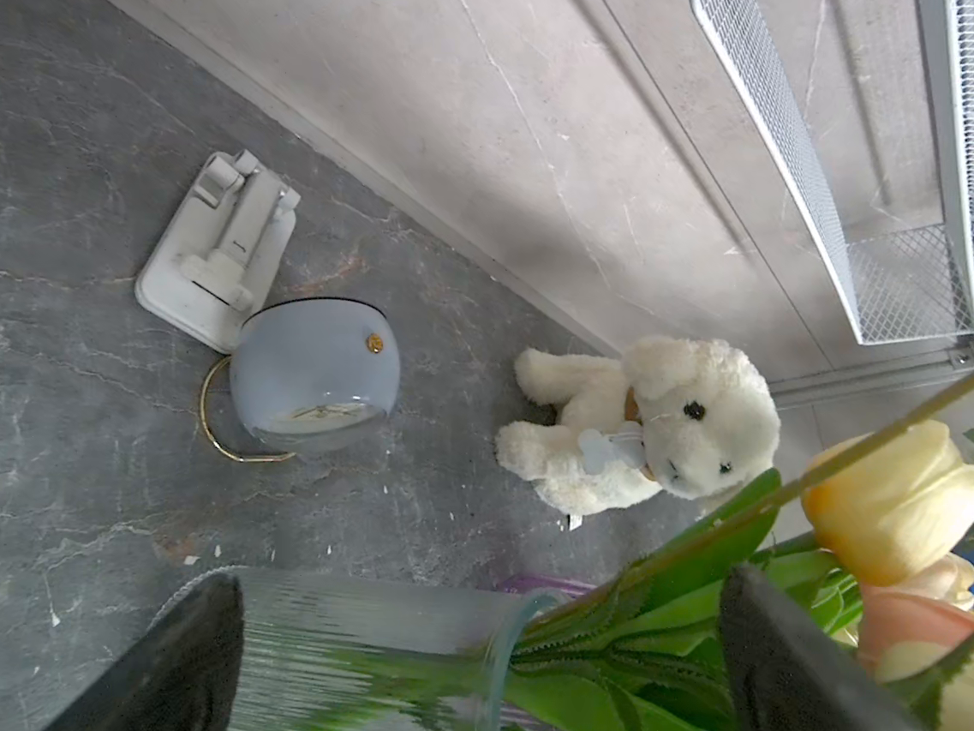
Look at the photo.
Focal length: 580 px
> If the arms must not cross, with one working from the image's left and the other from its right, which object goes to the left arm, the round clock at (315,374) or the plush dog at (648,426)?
The round clock.
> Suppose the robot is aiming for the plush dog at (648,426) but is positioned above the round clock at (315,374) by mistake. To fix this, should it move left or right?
Right.
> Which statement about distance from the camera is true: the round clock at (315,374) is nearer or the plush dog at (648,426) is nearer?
The round clock is nearer.
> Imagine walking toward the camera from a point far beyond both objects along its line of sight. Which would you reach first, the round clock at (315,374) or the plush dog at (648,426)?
The plush dog.
